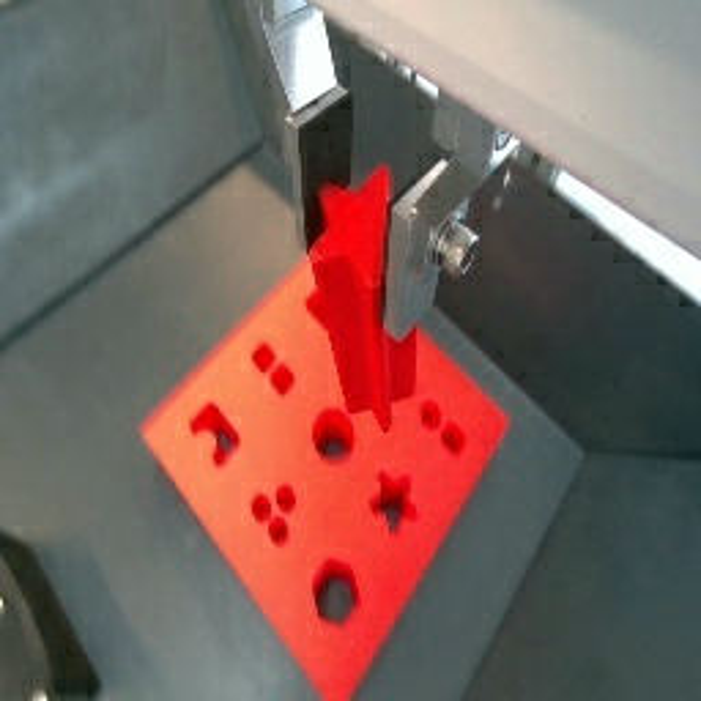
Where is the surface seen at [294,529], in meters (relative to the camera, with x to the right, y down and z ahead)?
(-0.038, 0.106, 0.337)

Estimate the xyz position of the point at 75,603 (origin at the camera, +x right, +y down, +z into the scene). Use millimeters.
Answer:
(-224, 160, 354)

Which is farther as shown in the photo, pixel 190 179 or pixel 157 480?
pixel 190 179

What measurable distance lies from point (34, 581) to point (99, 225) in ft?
0.95

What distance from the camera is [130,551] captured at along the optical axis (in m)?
0.37

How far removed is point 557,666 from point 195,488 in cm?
29.4

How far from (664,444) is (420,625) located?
240mm

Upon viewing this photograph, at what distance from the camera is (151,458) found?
1.333 ft

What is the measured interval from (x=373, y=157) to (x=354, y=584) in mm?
325

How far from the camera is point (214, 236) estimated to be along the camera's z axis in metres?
0.52

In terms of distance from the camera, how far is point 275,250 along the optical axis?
513mm

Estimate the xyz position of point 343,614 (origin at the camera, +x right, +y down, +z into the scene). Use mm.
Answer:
(1, 167, 357)

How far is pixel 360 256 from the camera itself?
13.7 cm

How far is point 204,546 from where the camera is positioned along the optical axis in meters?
0.38

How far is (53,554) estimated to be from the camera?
369 millimetres

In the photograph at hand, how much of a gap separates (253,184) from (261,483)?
1.054ft

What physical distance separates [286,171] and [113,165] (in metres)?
0.20

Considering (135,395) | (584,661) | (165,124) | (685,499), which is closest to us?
(584,661)

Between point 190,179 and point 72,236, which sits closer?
point 72,236

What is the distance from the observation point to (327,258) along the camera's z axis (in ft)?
0.46

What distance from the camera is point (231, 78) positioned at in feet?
1.83

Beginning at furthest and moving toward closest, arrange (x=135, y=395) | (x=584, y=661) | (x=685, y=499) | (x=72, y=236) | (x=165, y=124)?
(x=165, y=124), (x=72, y=236), (x=135, y=395), (x=685, y=499), (x=584, y=661)

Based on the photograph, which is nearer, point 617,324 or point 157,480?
point 617,324
